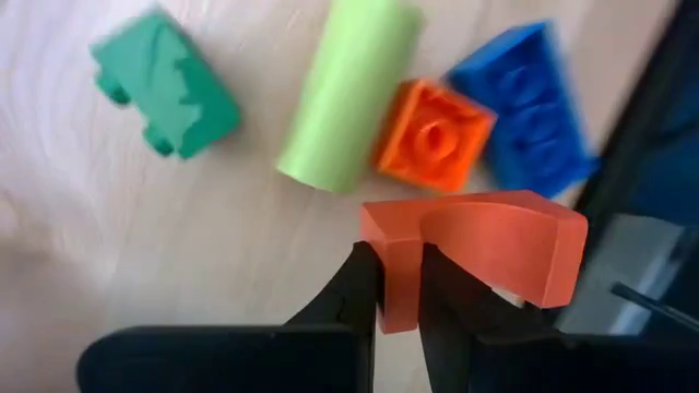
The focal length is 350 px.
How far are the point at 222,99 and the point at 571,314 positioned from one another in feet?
0.670

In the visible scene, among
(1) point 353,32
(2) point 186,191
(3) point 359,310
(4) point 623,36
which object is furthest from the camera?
(4) point 623,36

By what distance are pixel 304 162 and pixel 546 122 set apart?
9.1cm

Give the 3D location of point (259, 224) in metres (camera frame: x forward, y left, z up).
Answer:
(0.136, 0.036, -0.009)

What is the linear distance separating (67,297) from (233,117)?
0.308 ft

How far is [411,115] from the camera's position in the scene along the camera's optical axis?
0.117 m

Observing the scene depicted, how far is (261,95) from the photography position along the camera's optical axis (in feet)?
0.403

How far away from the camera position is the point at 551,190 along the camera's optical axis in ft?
0.461

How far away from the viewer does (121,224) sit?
0.400ft

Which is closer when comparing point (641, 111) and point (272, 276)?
point (272, 276)

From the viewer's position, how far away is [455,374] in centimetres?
6.8

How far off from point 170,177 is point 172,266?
3.4cm

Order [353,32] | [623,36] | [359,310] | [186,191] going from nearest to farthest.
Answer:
[359,310]
[353,32]
[186,191]
[623,36]

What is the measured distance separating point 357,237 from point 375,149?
0.043 m

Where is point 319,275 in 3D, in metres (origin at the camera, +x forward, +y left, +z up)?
(0.149, 0.014, -0.032)

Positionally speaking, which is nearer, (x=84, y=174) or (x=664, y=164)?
(x=84, y=174)

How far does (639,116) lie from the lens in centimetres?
17.0

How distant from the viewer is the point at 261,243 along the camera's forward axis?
138 mm

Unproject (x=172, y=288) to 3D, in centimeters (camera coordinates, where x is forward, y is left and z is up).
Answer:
(13.3, 6.9, -3.4)

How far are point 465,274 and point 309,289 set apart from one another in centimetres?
8.4

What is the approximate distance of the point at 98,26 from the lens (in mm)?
104

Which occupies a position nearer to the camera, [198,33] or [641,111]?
[198,33]

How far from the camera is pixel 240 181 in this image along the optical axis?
0.129 metres
